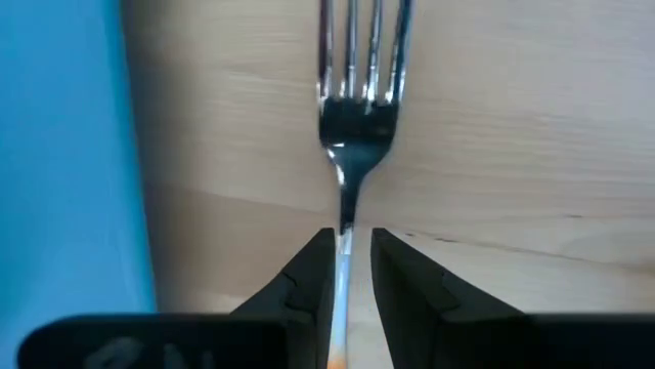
> Can you tell how far the spot at pixel 550,261 is from the camera?
A: 0.277 metres
B: 0.130 metres
B
> Which has the larger depth value, the spot at pixel 571,119 or the spot at pixel 385,247?
A: the spot at pixel 571,119
B: the spot at pixel 385,247
A
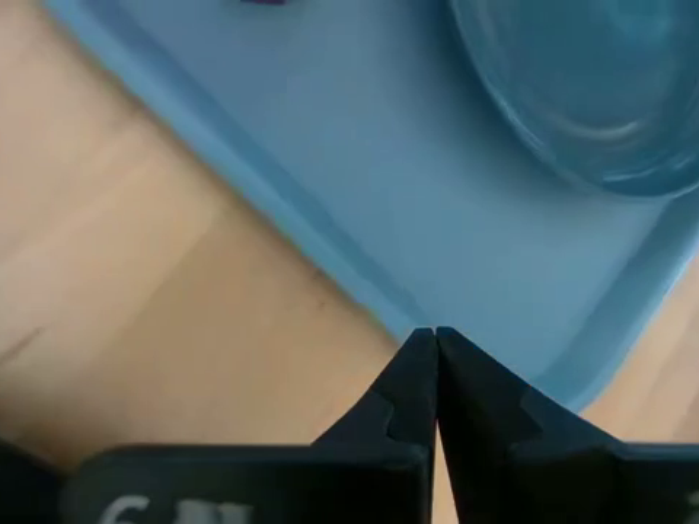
> Can you tell how far the spot at pixel 650,401 is from the camera?
A: 0.991 metres
B: 0.568 metres
C: 0.187 metres
D: 0.326 metres
D
> Which has the larger depth value, the spot at pixel 676,283 or the spot at pixel 533,334?
A: the spot at pixel 533,334
B: the spot at pixel 676,283
B
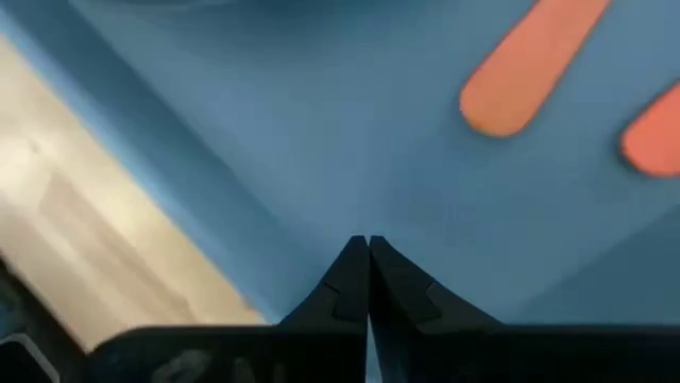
> Can you tell how far the spot at pixel 530,56 is from the camera?
A: 0.223 metres
B: 0.104 metres
C: 0.480 metres
D: 1.033 metres
B
> Which has the larger depth value, the spot at pixel 47,301 or the spot at pixel 613,252?
A: the spot at pixel 613,252
B: the spot at pixel 47,301
B
